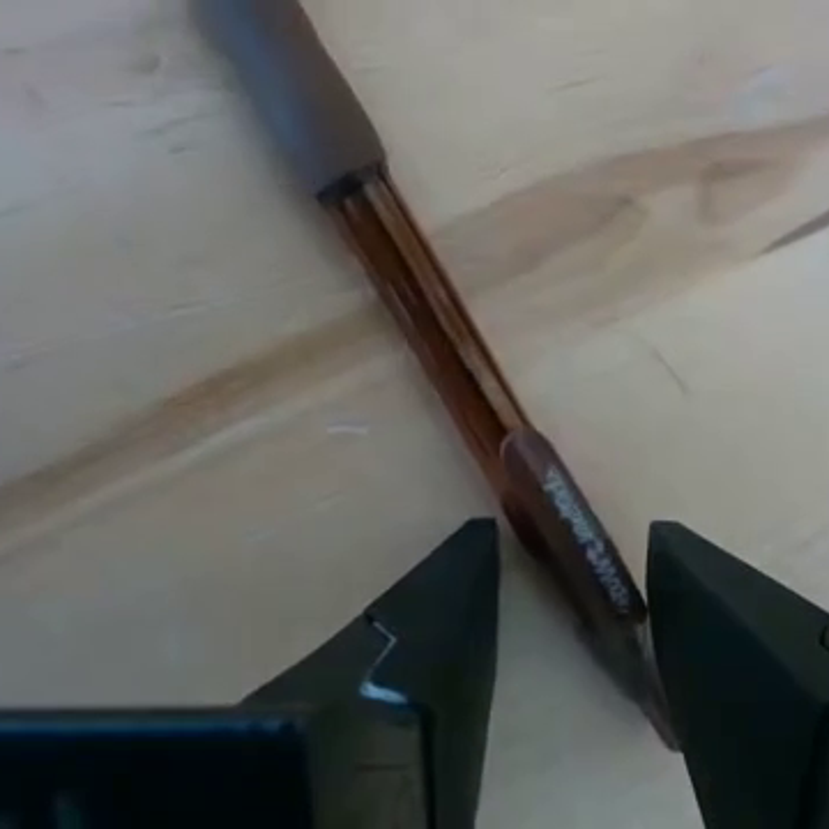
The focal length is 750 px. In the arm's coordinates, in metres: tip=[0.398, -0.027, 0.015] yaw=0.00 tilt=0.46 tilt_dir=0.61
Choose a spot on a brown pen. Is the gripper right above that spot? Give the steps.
Brown pen: pixel (457, 335)
Where the gripper would land: (575, 551)
Gap right in the image ≈ -0.017 m
Gap up in the image ≈ 0.031 m
Image right, in the arm's axes = (cos(yaw), sin(yaw)) = (cos(0.00), sin(0.00)) = (1.000, 0.000)
Image up, in the arm's axes = (-sin(yaw), cos(yaw)) = (0.000, 1.000)
Move = gap right · image right + gap up · image up = -0.017 · (1.000, 0.000) + 0.031 · (0.000, 1.000) = (-0.017, 0.031) m
Goal = tip + move = (0.398, -0.027) + (-0.017, 0.031) = (0.381, 0.004) m
Distance to move = √((-0.017)² + 0.031²) = 0.035 m
Lined up (within 0.02 m)? 0.035 ≥ 0.02, so no
